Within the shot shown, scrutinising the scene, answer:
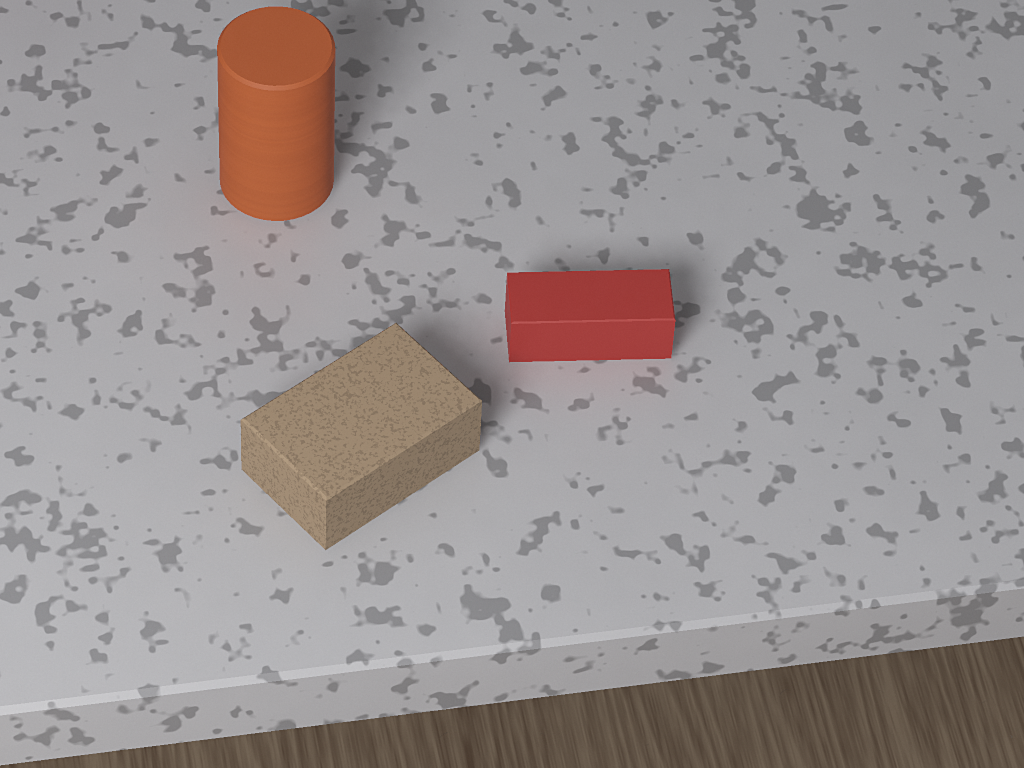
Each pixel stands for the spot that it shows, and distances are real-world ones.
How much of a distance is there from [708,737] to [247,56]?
0.825 metres

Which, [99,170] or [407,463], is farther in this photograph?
[99,170]

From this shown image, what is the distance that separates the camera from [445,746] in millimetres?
2096

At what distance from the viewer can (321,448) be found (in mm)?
1298

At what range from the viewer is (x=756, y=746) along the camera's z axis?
6.900ft

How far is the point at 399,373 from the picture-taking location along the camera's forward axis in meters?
1.319

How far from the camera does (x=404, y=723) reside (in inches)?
82.82

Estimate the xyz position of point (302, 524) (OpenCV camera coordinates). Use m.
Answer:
(-0.066, 0.044, 1.309)

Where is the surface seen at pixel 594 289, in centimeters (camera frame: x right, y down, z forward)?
(2.7, -3.1, 135.4)

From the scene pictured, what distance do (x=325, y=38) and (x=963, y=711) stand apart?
862mm

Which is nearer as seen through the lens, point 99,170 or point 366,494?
point 366,494

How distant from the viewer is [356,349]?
1.325 meters

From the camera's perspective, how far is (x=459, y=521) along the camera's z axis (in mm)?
1316

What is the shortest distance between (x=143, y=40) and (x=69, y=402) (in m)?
0.164

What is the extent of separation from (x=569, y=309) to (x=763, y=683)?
0.808m

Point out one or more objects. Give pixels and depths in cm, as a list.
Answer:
- box (360, 435): 130.2 cm

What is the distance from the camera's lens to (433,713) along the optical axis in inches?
83.01
